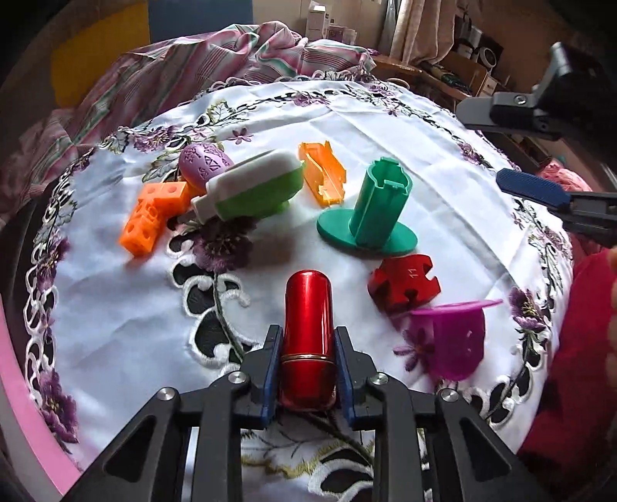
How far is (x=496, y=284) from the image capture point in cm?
15.6

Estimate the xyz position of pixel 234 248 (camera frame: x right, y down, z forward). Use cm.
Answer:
(-4.8, -1.4, 15.3)

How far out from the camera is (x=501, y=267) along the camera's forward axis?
6.56 inches

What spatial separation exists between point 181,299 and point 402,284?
135 millimetres

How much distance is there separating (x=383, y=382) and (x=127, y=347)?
141mm

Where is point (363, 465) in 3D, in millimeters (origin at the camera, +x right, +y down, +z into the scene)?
(29, 100, 88)

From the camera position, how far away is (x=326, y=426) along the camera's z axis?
101 millimetres

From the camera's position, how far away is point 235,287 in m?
0.140

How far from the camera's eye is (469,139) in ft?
1.071

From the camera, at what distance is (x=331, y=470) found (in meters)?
0.086

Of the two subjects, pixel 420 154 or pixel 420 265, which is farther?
pixel 420 154

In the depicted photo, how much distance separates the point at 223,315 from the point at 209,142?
7.75 inches

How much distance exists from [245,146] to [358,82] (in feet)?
1.276

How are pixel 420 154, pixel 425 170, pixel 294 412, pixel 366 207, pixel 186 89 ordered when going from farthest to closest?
pixel 186 89 > pixel 420 154 > pixel 425 170 > pixel 366 207 > pixel 294 412

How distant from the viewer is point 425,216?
0.189 metres

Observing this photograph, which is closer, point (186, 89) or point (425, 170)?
point (425, 170)

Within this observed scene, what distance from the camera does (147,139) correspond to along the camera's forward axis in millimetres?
224
